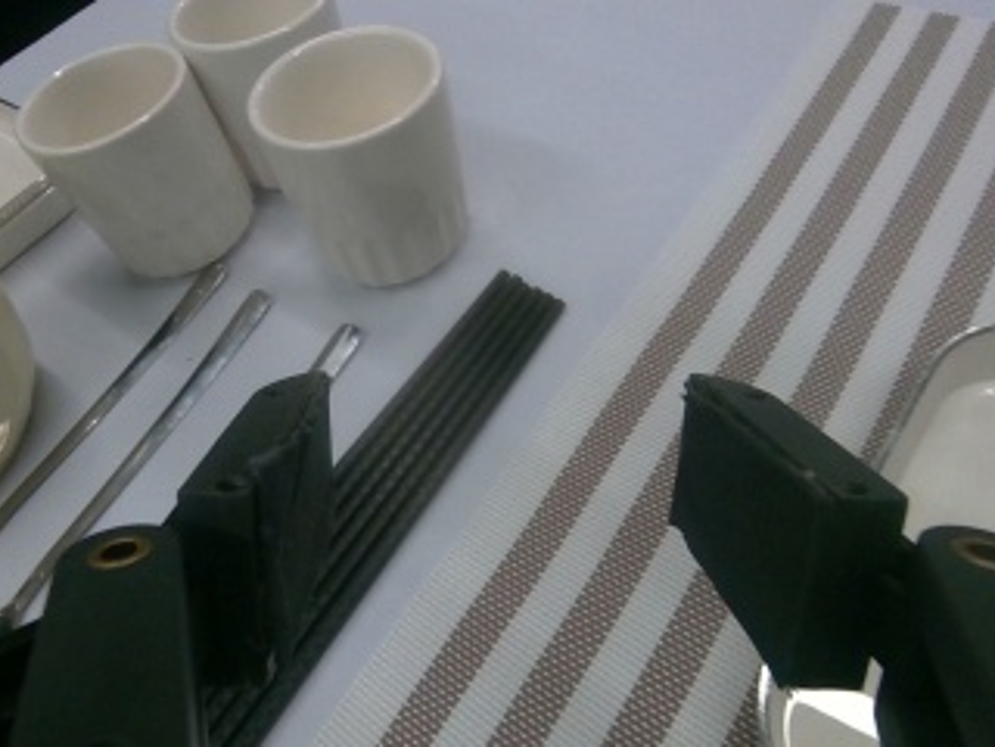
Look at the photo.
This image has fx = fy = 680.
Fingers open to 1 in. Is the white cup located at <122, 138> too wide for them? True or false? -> true
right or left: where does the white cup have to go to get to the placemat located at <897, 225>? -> right
